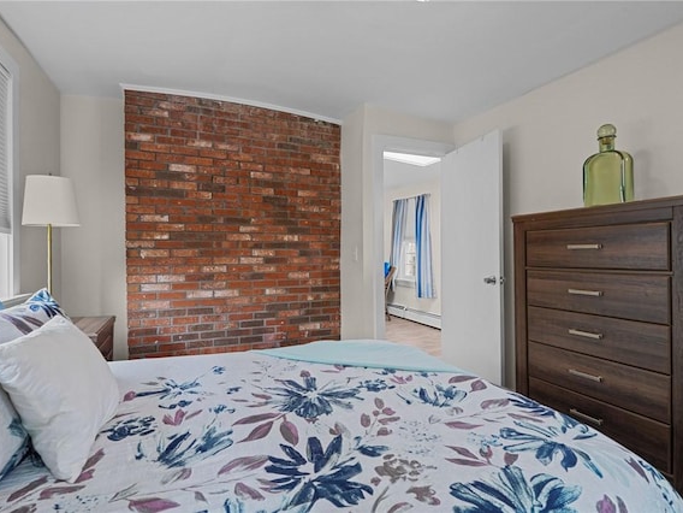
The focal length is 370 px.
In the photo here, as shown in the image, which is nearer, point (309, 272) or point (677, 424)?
point (677, 424)

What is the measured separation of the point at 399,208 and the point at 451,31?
489 centimetres

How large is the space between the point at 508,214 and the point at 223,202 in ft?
7.52

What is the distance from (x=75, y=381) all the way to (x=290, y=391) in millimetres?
632

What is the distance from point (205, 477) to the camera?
793 millimetres

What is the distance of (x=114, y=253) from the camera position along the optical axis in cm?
281

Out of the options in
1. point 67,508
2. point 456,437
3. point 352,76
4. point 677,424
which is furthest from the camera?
point 352,76

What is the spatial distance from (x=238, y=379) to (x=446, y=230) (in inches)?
98.8

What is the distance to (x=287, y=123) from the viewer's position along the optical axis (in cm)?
320

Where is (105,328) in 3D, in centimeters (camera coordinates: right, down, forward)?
(-140, 42, 216)

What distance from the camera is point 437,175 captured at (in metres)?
5.75

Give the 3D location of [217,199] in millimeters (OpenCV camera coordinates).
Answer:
(-999, -457, 2945)

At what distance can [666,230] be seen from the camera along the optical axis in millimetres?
1604

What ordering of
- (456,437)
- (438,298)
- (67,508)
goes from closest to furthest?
(67,508)
(456,437)
(438,298)

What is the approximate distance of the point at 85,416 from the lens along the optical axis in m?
0.90

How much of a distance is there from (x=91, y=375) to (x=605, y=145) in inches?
101

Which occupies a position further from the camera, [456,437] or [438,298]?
[438,298]

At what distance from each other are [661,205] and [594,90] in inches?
46.0

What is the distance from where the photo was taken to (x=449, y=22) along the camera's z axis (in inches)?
78.5

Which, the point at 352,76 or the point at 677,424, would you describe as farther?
the point at 352,76

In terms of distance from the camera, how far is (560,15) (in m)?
1.94

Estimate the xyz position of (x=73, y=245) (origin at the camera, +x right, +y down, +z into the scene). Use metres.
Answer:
(-2.02, -0.09, 2.74)

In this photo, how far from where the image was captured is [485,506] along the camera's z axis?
2.35 feet
